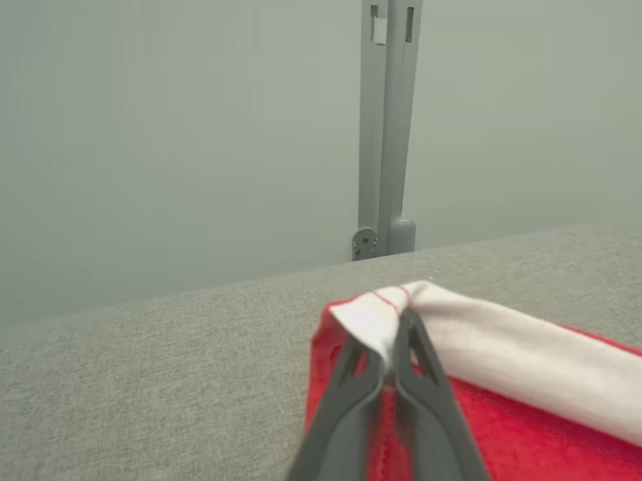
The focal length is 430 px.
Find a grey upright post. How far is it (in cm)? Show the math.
Location: (386, 131)
Opposite edges: (358, 129), (410, 131)
Size in the image = √((410 - 358)² + (131 - 129)²) = 52 px
True size ≈ 6.3 cm
Depth = focal length · true size / size in the image = 430 · 6.3 / 52 = 52.1 cm
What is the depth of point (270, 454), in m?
0.16
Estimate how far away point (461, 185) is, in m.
0.58
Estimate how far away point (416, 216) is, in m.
0.58
